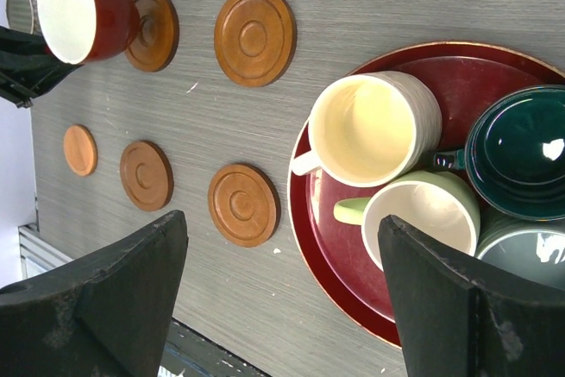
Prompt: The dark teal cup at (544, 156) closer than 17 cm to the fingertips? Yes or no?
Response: no

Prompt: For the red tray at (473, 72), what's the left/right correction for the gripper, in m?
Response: right by 0.16 m

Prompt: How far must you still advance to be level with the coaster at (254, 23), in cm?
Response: 32 cm

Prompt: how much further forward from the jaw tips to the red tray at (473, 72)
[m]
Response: 0.19 m

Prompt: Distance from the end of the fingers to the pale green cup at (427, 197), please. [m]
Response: 0.16 m

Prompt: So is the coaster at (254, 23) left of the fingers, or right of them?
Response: left

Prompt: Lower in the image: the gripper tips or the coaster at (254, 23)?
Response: the gripper tips

